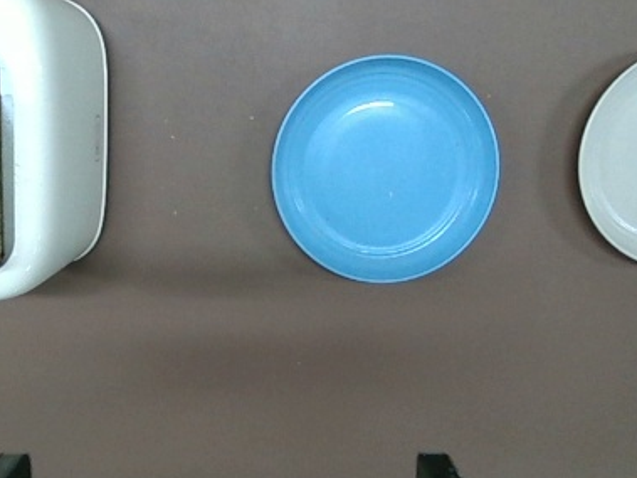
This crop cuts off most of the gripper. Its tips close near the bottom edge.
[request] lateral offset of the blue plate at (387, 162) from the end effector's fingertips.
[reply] right 11.7 centimeters
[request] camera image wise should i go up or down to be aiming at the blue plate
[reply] up
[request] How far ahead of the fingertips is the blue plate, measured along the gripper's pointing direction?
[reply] 42.7 centimeters
